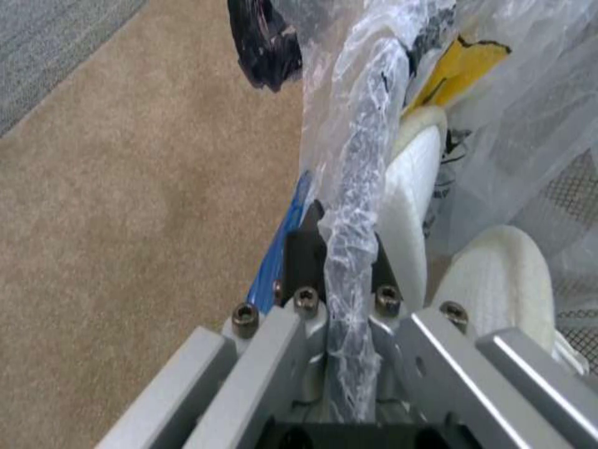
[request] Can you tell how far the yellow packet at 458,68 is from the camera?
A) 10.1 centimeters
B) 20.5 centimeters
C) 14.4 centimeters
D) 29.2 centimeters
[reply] C
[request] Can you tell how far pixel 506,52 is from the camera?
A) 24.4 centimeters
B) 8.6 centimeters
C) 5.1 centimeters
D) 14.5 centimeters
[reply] D
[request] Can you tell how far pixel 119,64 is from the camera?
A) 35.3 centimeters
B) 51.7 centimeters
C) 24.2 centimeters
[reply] B
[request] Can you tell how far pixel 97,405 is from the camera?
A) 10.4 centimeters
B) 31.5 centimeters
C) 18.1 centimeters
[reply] B
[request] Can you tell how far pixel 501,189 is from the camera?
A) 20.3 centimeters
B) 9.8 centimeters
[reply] A
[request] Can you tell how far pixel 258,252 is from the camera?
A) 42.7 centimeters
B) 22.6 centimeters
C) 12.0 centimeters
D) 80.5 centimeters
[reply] A
